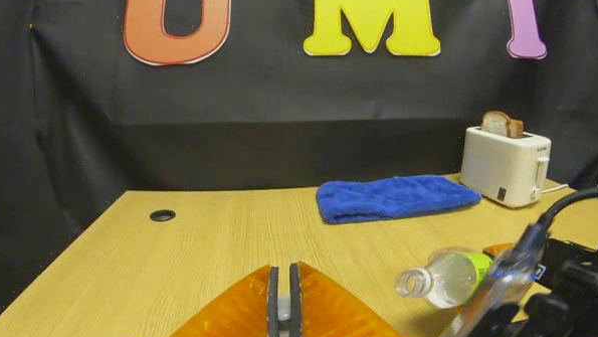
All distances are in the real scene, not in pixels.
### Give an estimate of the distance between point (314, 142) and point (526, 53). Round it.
Best guess: 62 centimeters.

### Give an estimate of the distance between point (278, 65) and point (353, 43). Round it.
Best guess: 18 centimeters.

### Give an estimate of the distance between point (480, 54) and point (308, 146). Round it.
Best guess: 51 centimeters.

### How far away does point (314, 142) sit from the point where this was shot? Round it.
Estimated at 71 centimeters.

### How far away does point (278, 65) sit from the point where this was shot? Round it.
I'd estimate 67 centimeters.

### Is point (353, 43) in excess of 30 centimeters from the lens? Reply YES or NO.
YES

